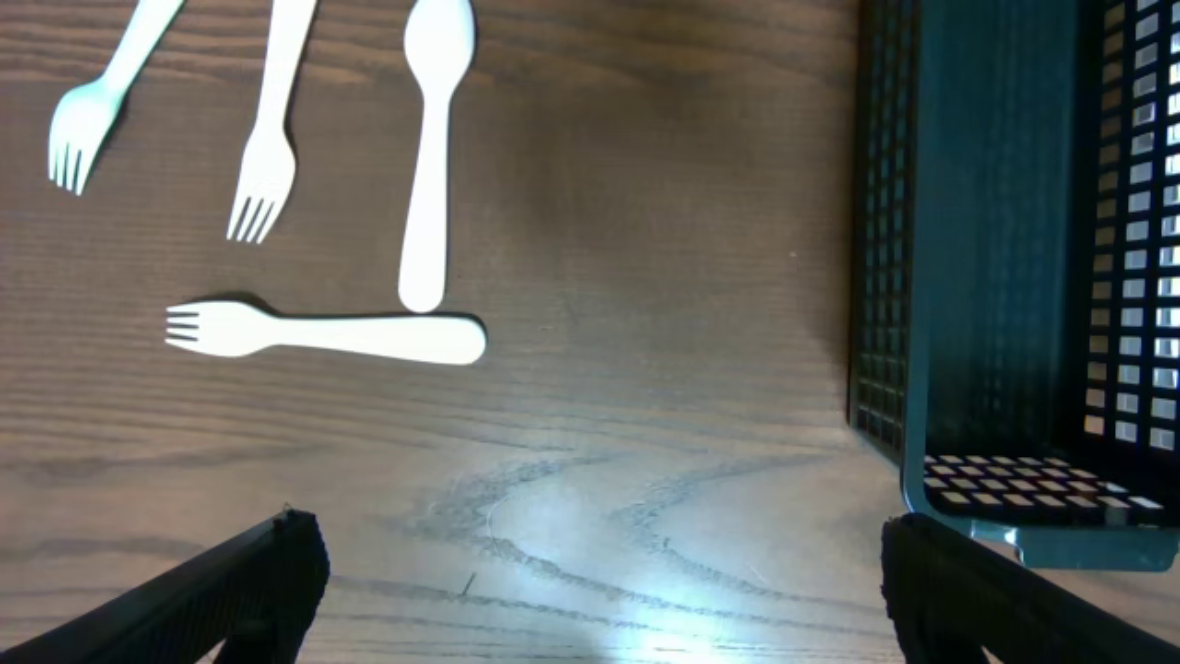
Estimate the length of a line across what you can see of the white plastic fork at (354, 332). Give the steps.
Physical span ~ 16.0 cm
Edge pixels: (166, 327), (485, 337)
Apparent span = sqrt((485 - 166)**2 + (337 - 327)**2) = 319 px
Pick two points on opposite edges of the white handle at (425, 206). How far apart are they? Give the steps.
Physical span ~ 10.6 cm
Edge pixels: (420, 312), (432, 97)
Apparent span = sqrt((432 - 420)**2 + (312 - 97)**2) = 215 px
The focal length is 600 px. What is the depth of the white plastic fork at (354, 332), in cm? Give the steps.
Depth = focal length * physical span / apparent span = 600 * 16.0 / 319 = 30.1 cm
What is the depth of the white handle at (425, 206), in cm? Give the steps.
Depth = focal length * physical span / apparent span = 600 * 10.6 / 215 = 29.6 cm
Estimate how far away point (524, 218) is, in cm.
29.4
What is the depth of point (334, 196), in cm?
29.4
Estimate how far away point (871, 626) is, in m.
0.30
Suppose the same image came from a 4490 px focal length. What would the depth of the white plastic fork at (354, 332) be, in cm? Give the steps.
Depth = focal length * physical span / apparent span = 4490 * 16.0 / 319 = 225.2 cm
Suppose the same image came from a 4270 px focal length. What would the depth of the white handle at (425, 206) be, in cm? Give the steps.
Depth = focal length * physical span / apparent span = 4270 * 10.6 / 215 = 210.5 cm
